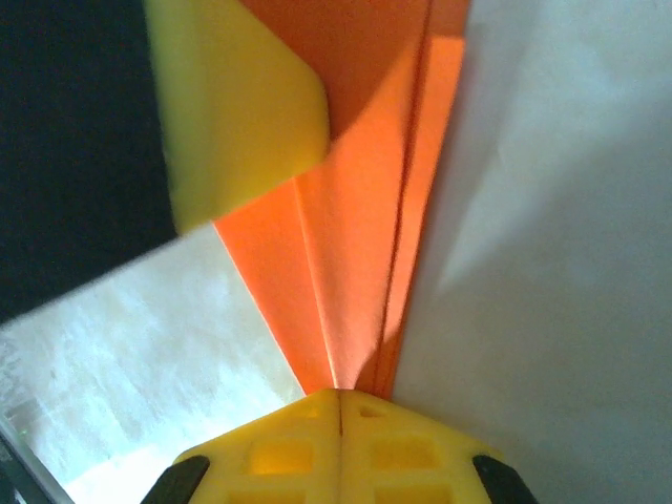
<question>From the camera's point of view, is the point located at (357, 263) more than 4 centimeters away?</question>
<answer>Yes</answer>
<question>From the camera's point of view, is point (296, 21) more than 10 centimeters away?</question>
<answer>No</answer>
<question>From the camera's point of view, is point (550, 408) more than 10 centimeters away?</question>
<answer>No</answer>
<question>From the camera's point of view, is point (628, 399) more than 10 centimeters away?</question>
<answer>No</answer>
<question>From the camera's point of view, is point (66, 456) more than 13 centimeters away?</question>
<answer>Yes</answer>
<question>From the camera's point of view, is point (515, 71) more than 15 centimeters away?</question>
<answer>No</answer>
